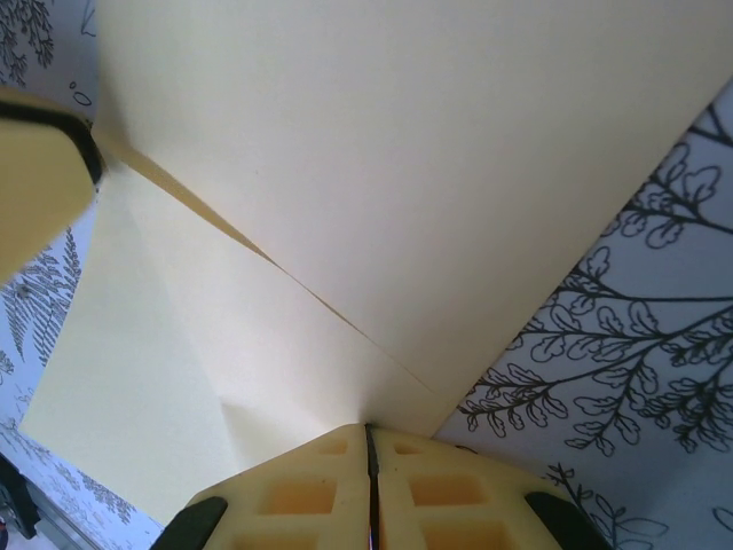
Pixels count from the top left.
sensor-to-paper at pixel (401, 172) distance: 0.065 meters
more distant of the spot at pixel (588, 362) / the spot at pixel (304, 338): the spot at pixel (304, 338)
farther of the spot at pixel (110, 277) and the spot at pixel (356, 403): the spot at pixel (110, 277)
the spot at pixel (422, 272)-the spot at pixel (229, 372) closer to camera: the spot at pixel (422, 272)
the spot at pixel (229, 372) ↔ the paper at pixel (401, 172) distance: 0.071 meters
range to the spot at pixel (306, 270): 0.083 meters
